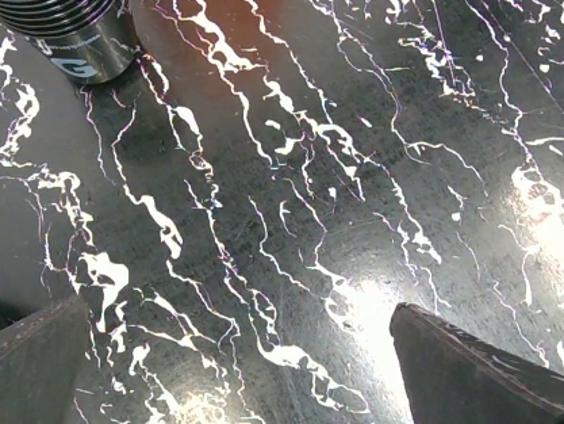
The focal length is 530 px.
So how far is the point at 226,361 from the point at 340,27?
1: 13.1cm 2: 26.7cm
2
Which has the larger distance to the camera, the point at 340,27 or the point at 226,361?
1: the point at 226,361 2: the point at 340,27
2
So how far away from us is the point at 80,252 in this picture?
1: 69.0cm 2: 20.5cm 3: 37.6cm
3
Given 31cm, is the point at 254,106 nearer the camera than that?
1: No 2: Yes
1
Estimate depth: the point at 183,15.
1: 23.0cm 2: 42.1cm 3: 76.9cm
2
